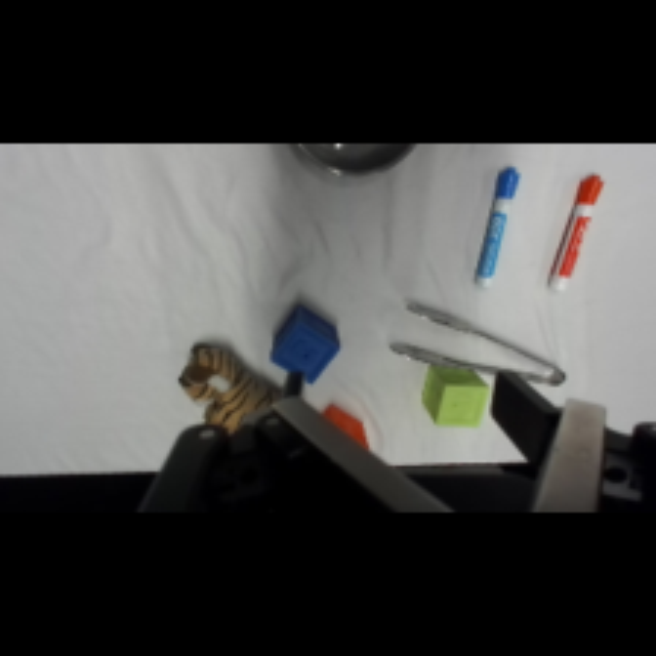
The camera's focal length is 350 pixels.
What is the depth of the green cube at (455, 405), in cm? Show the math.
Actual size ~ 6.7 cm
Opposite edges: (455, 370), (455, 426)
Size in the image = 426 - 370 = 56 px
Depth = focal length * actual size / size in the image = 350 * 6.7 / 56 = 41.9 cm
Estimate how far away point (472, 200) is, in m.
0.385
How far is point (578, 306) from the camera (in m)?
0.441
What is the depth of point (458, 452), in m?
0.514
